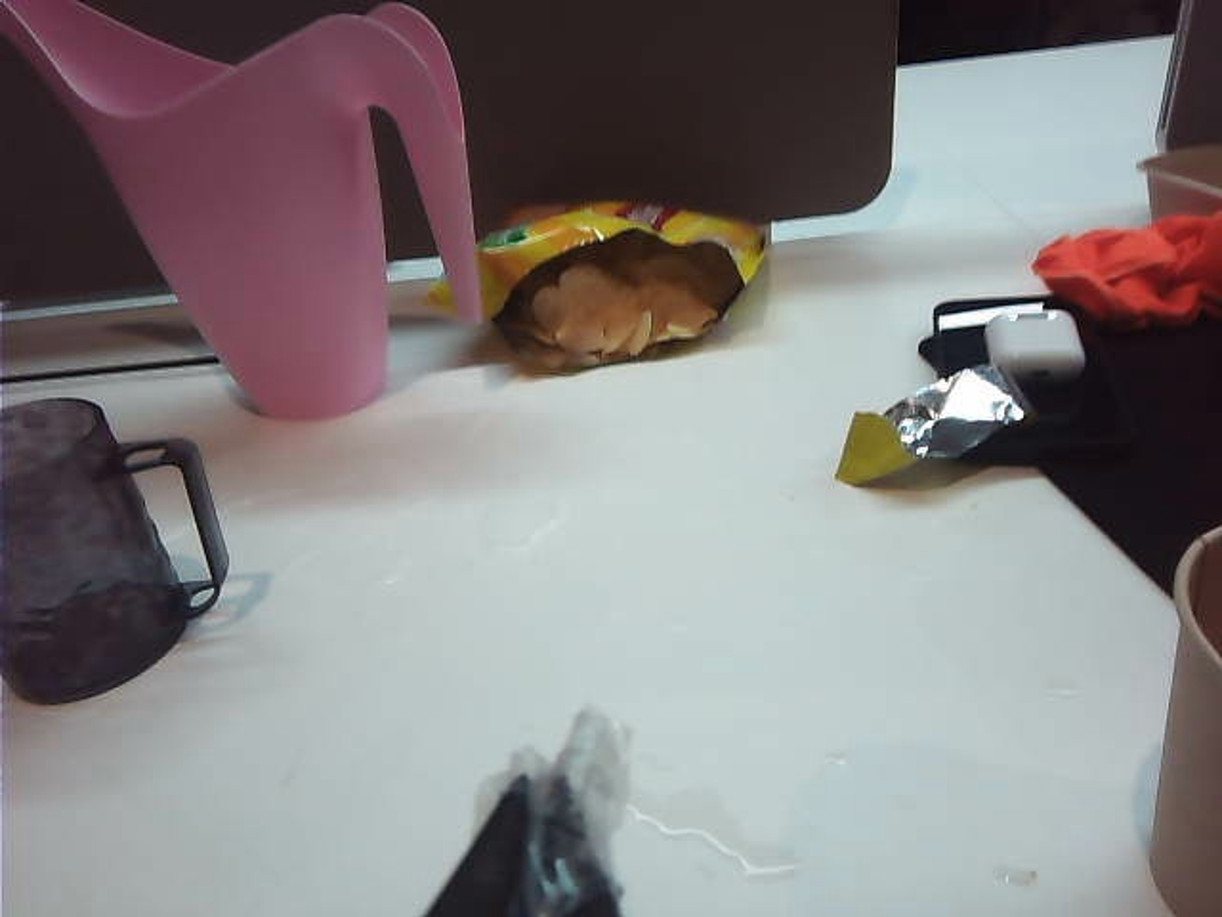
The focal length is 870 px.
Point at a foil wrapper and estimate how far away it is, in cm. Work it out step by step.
Position in the image: (957, 411)
Opposite edges: (840, 463), (1014, 391)
Apparent size = √((1014 − 840)² + (463 − 391)²) = 188 px
Real size ≈ 8.5 cm
Depth = focal length × real size ÷ apparent size = 870 × 8.5 ÷ 188 = 39.3 cm
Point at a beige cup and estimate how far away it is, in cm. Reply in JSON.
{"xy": [1186, 851], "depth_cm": 21.4}
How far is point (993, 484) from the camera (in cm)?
39.3
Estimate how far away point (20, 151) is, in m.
0.677
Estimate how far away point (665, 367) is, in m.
0.535
